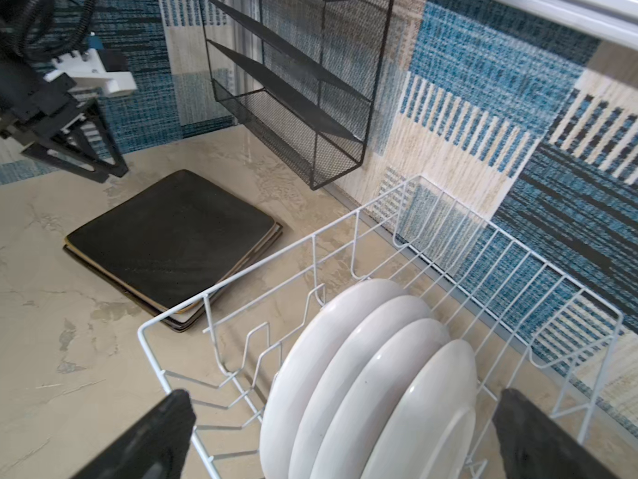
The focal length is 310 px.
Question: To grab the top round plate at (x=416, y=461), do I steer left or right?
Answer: From what I can see, right.

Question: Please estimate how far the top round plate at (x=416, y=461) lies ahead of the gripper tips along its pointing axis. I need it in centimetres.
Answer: About 6.2 centimetres, forward only.

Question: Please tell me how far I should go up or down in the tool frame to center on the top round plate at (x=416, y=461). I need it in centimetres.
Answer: Nudge it 13.7 centimetres down.

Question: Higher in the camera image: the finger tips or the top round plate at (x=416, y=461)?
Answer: The finger tips are higher in the camera image.

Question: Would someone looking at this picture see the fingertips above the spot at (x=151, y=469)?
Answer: Yes.

